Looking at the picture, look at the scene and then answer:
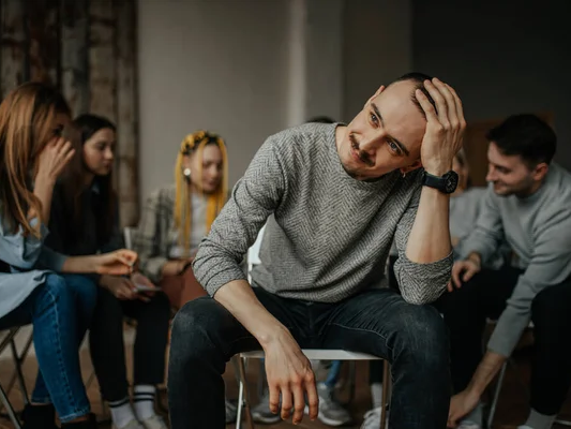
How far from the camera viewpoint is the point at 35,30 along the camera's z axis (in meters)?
3.83

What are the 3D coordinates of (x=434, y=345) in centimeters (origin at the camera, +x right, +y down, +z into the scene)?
(29, 25, 131)

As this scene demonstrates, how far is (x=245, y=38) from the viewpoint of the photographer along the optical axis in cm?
472

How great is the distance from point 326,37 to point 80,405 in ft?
11.6

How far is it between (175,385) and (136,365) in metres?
1.10

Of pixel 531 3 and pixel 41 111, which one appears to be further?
pixel 531 3

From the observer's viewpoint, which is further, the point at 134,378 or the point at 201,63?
the point at 201,63

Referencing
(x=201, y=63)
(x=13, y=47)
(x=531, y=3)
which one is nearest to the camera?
(x=13, y=47)

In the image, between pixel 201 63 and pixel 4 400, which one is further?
pixel 201 63

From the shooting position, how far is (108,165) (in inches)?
106

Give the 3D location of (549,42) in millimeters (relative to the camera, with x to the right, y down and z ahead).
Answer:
(2637, -1721, 6743)

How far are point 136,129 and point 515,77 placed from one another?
438cm

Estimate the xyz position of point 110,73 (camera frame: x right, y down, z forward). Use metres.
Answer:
(-1.05, -0.85, 4.07)

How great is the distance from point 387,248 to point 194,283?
116 centimetres

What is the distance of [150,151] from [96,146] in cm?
160

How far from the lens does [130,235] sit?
2934mm

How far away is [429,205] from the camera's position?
58.0 inches

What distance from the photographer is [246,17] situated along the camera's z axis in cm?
472

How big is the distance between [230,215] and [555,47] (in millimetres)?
6149

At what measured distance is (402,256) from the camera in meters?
1.54

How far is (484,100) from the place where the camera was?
7105mm

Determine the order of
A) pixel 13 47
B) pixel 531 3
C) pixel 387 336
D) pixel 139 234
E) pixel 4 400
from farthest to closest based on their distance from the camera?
pixel 531 3
pixel 13 47
pixel 139 234
pixel 4 400
pixel 387 336

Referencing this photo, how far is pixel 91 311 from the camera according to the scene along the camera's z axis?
214 centimetres
